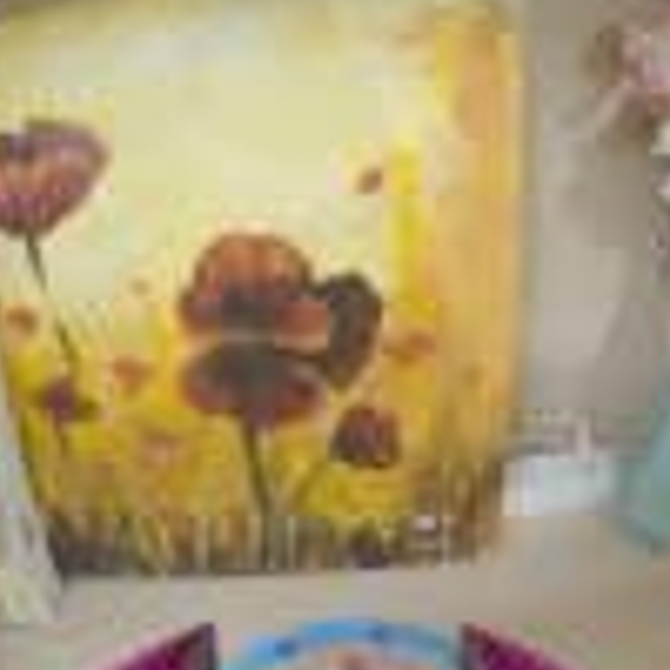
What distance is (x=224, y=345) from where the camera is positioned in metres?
0.345

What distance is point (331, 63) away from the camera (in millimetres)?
297

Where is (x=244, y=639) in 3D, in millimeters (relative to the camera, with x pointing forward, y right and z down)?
(359, -62, 206)

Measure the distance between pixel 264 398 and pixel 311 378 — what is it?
32 mm

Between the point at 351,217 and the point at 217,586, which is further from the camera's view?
the point at 217,586

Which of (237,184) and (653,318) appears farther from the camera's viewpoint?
(653,318)

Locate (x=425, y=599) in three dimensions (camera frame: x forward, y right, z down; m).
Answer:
(0.387, 0.066, 0.188)

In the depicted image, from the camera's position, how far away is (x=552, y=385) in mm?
476

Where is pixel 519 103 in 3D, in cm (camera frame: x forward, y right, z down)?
(30.8, 10.5, -13.6)

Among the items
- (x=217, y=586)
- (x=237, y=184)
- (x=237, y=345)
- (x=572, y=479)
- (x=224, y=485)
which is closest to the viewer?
(x=237, y=184)

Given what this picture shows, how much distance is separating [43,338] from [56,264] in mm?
49

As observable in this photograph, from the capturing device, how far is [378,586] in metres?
0.397

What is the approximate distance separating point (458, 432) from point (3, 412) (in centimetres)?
29.9

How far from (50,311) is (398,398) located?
0.224m

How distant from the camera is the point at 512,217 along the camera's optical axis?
32.8cm

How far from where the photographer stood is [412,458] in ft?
1.228

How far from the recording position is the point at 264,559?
0.395m

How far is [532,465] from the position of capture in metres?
0.467

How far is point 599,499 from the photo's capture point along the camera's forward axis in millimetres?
458

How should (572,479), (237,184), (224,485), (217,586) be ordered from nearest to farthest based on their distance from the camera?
(237,184), (224,485), (217,586), (572,479)

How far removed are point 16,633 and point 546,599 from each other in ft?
1.315

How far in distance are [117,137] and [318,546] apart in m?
0.298

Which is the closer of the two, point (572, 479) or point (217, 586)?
point (217, 586)
